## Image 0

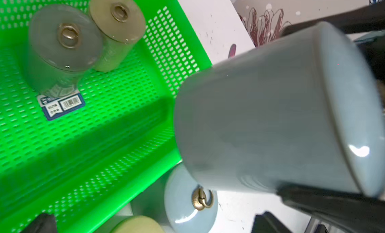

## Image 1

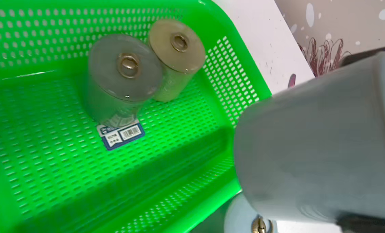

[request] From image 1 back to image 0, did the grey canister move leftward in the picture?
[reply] Yes.
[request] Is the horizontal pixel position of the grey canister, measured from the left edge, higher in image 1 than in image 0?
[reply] Yes.
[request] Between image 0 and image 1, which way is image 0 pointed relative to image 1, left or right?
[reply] Right.
